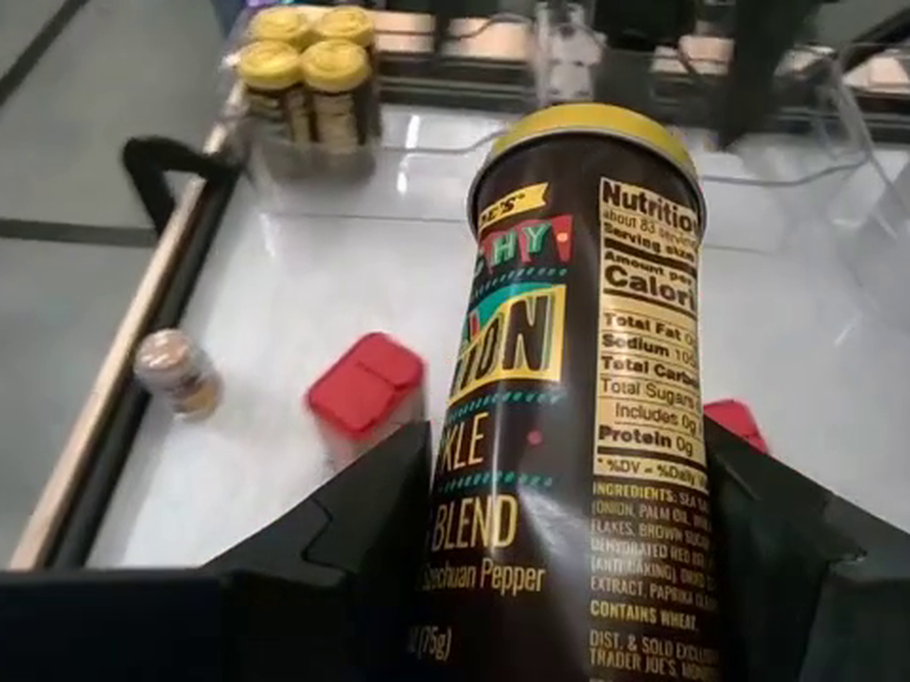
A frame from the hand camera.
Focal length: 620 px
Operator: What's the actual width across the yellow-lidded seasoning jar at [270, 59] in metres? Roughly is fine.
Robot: 0.04 metres.
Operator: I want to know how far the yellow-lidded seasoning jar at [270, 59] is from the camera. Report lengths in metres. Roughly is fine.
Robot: 0.48 metres.
